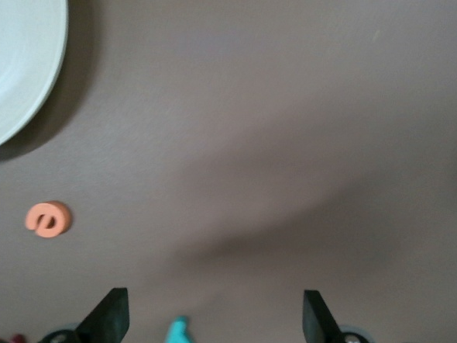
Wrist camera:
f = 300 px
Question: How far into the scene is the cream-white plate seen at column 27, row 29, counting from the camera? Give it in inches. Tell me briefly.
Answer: Maybe 7.6 inches.

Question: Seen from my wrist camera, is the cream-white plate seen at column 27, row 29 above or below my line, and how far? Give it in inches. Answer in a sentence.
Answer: Go 6.2 inches up.

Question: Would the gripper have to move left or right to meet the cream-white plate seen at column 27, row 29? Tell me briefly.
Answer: left

